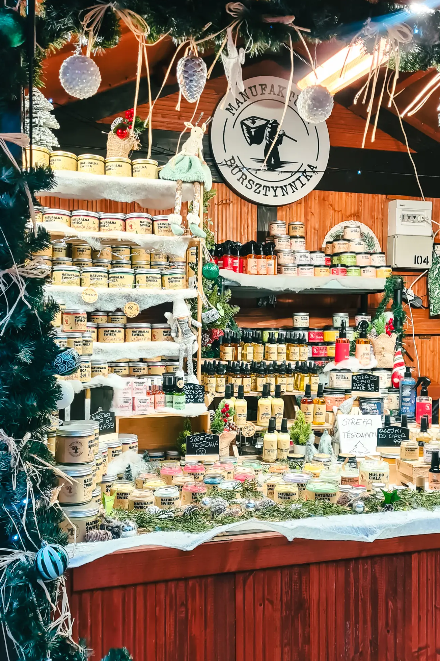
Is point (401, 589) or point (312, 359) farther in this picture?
point (312, 359)

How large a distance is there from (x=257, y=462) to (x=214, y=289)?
5.21 feet

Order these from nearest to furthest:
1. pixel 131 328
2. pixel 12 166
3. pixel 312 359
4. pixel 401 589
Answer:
pixel 12 166 < pixel 401 589 < pixel 131 328 < pixel 312 359

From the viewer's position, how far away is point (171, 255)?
351 centimetres

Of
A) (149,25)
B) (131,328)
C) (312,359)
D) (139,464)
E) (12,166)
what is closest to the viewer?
(12,166)

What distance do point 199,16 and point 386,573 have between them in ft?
6.58

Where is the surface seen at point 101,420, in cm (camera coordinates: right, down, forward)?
(-47, 36, 226)

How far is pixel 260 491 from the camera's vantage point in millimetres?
2313

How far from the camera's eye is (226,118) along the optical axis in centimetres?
472

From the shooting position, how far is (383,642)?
2.06 m

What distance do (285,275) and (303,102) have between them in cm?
243

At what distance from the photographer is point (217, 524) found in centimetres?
200

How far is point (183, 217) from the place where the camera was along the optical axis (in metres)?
3.69

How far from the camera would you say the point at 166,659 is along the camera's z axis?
1858 mm

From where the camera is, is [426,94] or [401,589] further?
[426,94]

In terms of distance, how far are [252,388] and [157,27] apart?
285cm

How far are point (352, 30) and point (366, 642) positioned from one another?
2103mm

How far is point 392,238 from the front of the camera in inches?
206

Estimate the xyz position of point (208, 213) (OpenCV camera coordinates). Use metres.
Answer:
(-0.10, -0.97, 4.66)

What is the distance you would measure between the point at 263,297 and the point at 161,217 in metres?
1.65

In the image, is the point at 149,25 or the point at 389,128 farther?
the point at 389,128

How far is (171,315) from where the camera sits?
136 inches

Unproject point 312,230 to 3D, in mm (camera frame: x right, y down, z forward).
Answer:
(836, -905, 5067)
